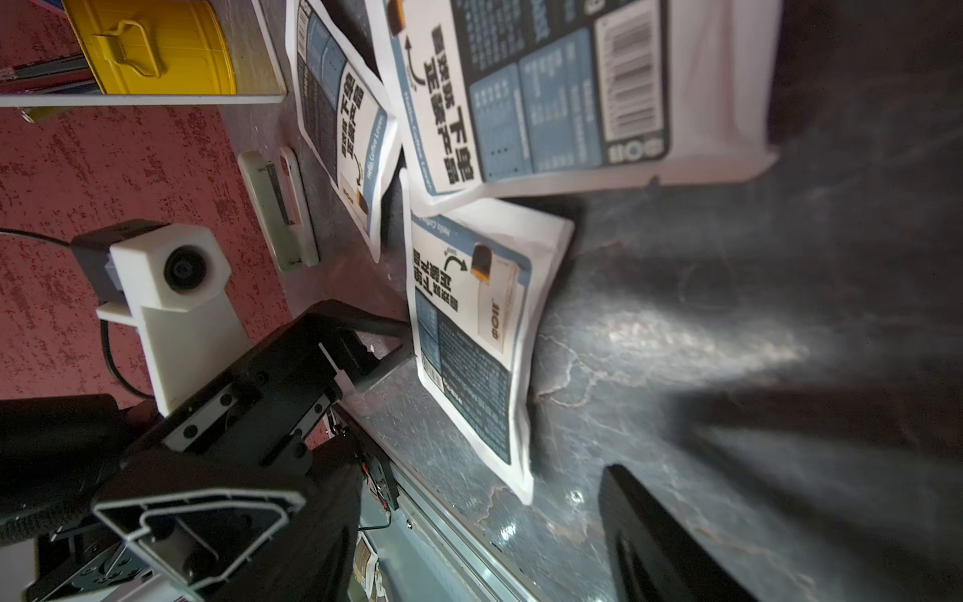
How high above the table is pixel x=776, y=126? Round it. About 0cm
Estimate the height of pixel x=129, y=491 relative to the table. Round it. About 13cm
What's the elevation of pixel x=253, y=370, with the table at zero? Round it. About 9cm
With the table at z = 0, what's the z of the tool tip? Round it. About 5cm
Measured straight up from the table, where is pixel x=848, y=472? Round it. About 0cm
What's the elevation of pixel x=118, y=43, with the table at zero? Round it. About 9cm
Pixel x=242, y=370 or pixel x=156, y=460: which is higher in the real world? Pixel x=156, y=460
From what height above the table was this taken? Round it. About 9cm
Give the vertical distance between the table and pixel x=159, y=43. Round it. About 6cm
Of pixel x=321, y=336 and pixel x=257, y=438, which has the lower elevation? Pixel x=321, y=336
